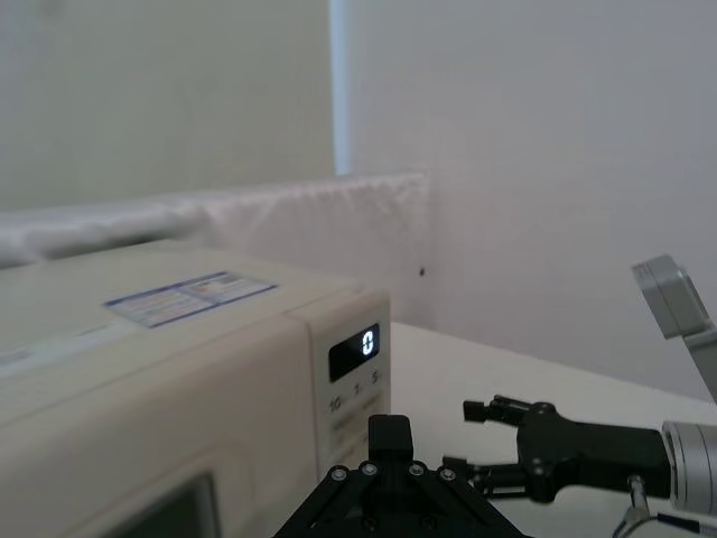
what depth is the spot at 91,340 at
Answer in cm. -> Maybe 22cm.
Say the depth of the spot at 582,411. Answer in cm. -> Looks like 56cm.
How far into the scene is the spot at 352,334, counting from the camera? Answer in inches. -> Looks like 11in.
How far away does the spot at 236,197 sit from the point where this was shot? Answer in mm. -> About 566mm.
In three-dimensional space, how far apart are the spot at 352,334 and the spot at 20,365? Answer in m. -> Roughly 0.17m in a straight line.
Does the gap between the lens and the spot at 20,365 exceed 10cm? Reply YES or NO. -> YES
